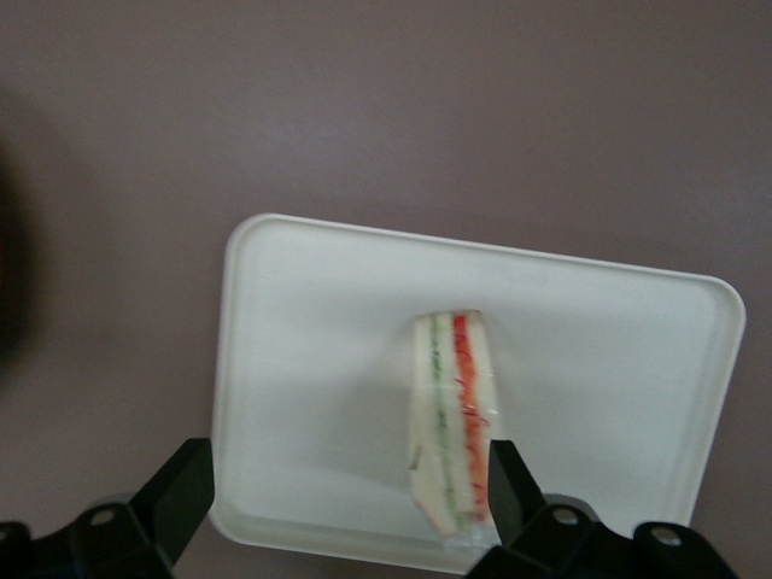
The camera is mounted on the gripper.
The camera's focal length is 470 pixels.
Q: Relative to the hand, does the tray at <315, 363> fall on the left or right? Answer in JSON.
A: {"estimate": "left"}
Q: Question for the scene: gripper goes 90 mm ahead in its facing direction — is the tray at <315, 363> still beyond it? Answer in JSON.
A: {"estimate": true}
